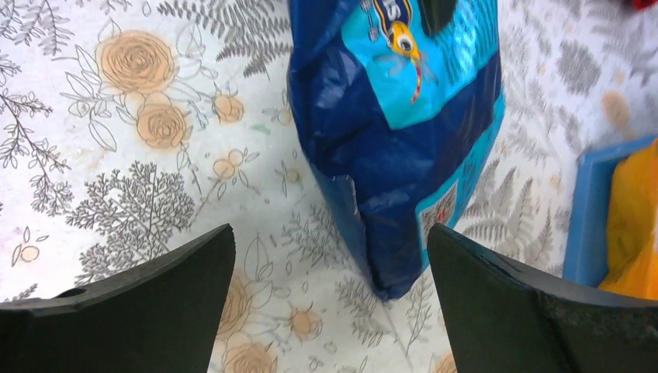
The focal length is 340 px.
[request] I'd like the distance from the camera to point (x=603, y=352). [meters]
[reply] roughly 0.054 m
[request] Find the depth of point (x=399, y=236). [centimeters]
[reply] roughly 15.6 cm
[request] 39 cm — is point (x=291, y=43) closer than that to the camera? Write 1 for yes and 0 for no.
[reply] 1
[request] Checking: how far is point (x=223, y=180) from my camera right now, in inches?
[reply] roughly 7.8 in
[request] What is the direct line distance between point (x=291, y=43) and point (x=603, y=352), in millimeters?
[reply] roughly 229 mm
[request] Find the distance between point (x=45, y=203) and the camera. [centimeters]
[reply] roughly 16.8 cm
